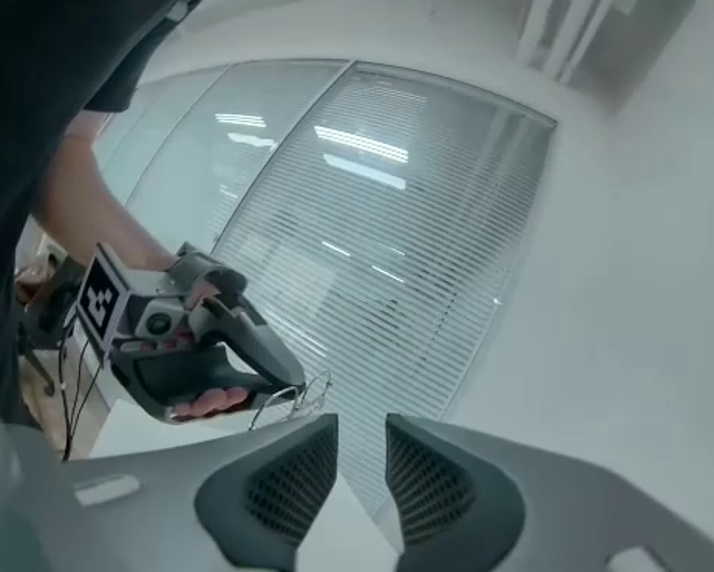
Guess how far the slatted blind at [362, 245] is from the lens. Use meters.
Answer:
0.80
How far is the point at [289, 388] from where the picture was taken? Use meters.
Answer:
0.17
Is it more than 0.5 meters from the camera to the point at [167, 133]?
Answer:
yes
